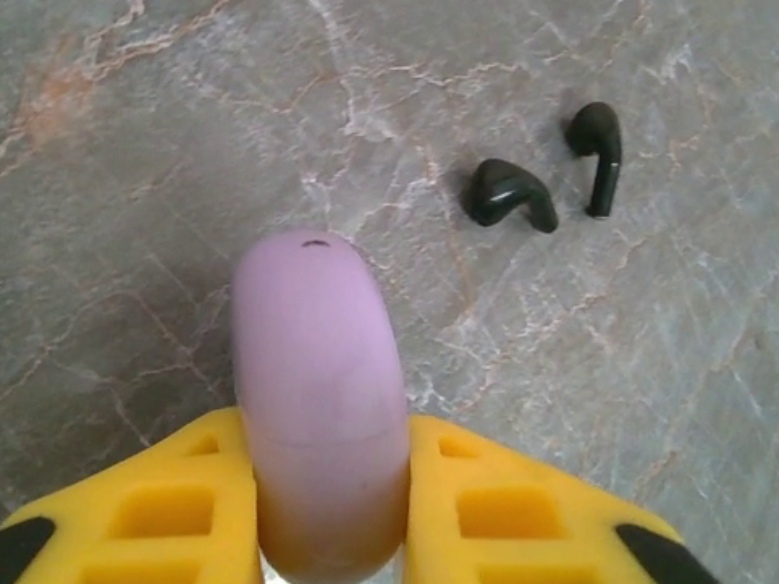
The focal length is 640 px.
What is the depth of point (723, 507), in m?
0.198
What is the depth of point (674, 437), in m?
0.190
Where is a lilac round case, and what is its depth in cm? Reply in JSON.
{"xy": [312, 379], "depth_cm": 7.1}
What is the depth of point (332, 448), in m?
0.070
